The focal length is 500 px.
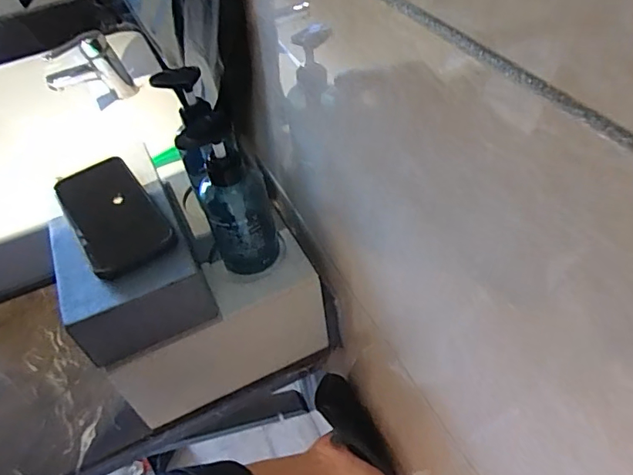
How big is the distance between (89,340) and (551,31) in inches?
16.96

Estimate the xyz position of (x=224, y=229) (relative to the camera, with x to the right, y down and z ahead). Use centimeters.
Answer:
(-9.1, -0.8, 49.5)

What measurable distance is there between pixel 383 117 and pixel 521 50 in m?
0.122

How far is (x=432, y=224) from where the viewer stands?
0.941ft

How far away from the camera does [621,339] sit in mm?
183

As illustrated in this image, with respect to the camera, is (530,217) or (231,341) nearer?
(530,217)

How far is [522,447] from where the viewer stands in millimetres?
287

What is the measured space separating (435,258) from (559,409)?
105 mm

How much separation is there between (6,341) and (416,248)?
2.042ft

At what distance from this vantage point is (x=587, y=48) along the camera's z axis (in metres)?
0.151

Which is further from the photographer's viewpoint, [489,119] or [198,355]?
[198,355]

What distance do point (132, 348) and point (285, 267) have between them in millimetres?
171

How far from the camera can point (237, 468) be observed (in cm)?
48.1

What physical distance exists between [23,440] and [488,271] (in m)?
0.570

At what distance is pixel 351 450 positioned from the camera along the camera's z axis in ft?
1.863

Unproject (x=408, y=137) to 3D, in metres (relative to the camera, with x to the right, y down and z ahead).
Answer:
(0.051, -0.055, 0.276)

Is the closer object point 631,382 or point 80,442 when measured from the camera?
point 631,382

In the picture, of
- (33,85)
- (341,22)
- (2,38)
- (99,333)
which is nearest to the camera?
(341,22)

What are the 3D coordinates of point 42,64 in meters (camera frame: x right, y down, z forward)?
(-0.570, -0.360, 1.034)

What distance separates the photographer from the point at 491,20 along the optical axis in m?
0.185

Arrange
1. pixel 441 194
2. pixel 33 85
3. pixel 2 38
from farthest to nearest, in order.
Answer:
pixel 2 38, pixel 33 85, pixel 441 194

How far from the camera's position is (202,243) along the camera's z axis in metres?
0.562

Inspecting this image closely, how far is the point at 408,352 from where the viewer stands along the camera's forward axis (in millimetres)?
401
